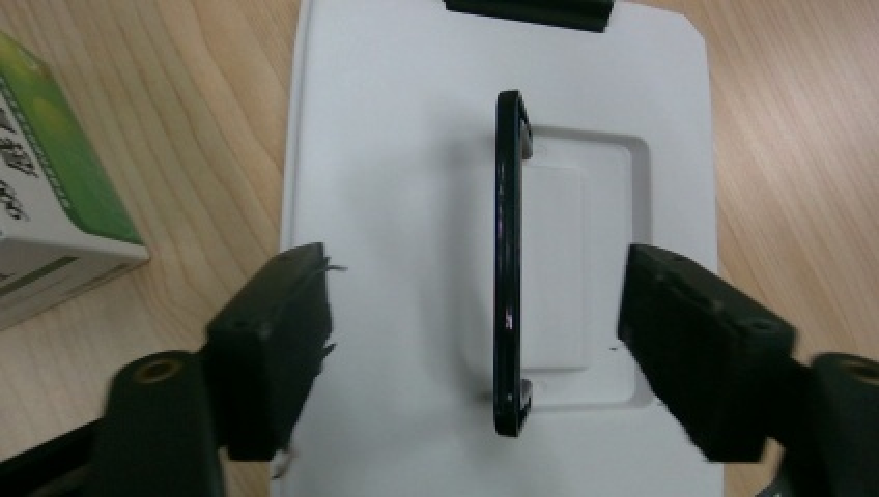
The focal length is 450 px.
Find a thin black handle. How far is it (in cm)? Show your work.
Position in the image: (515, 127)
Edge pixels: (513, 92), (513, 435)
Size in pixels = 435 − 92 = 343 px
Physical size ≈ 10.3 cm
Distance = focal length × physical size ÷ size in pixels = 450 × 10.3 ÷ 343 = 13.5 cm
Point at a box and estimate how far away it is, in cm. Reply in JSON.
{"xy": [71, 243], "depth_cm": 12.4}
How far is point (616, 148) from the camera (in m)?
0.190
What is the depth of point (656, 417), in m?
0.179
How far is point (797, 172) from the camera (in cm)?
23.5
